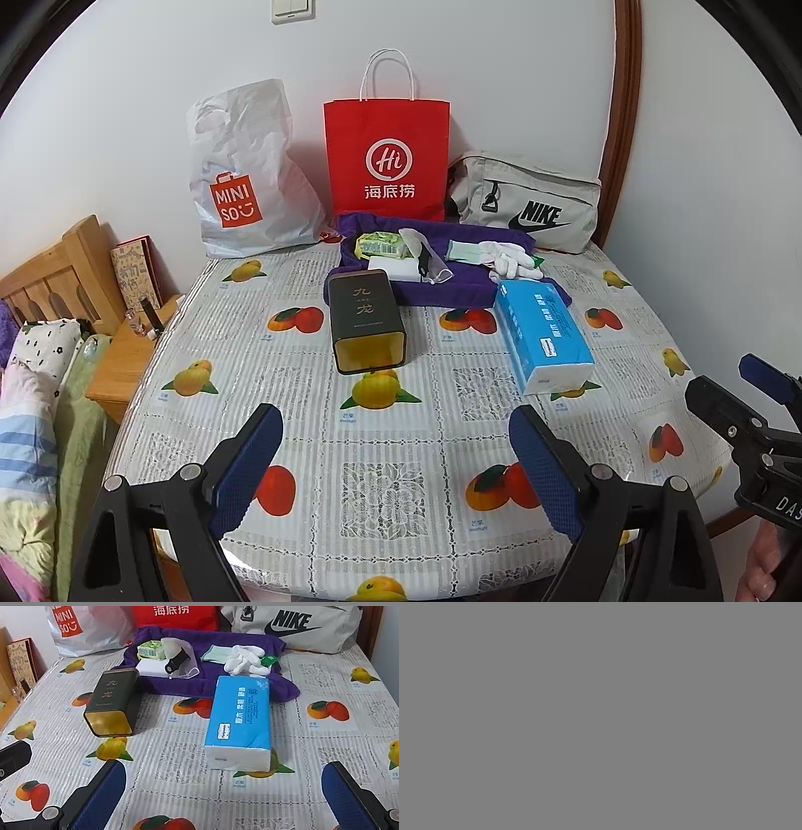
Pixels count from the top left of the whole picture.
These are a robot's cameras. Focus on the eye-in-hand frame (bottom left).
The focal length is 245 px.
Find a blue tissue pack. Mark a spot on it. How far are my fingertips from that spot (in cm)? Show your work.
Where the fingertips would meet: at (226, 761), depth ≈ 12.9 cm
Blue tissue pack: at (241, 722), depth ≈ 33.4 cm
Forward = object depth − fingertip depth = 33.4 − 12.9 = 20.5 cm
Right of the fingertips ≈ 2.2 cm
Down from the fingertips ≈ 0.3 cm
Total distance = √(forward² + right² + down²) = √(20.5² + 2.2² + 0.3²) = 20.6 cm
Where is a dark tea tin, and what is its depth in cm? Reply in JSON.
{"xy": [113, 702], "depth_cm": 37.3}
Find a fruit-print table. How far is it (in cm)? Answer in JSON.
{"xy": [259, 825], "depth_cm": 27.5}
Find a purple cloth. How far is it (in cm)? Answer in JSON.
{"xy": [179, 684], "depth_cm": 46.0}
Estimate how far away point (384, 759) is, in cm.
32.9
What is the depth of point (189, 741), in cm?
39.1
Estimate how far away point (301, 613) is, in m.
0.551
